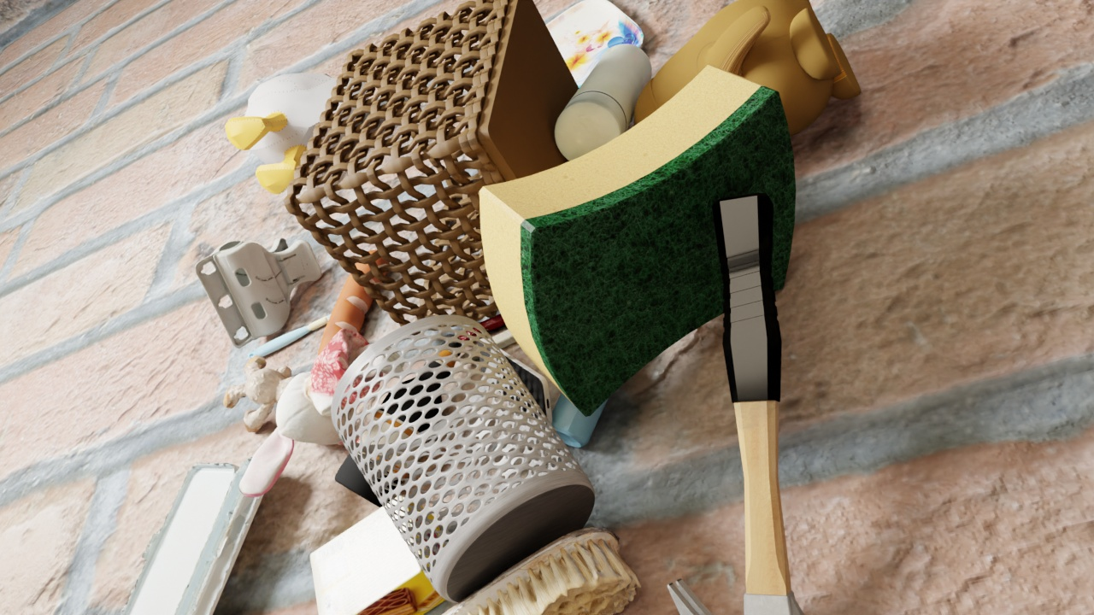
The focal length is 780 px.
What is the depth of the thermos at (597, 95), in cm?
83.9
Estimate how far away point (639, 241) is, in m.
0.592
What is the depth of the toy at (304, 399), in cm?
78.5
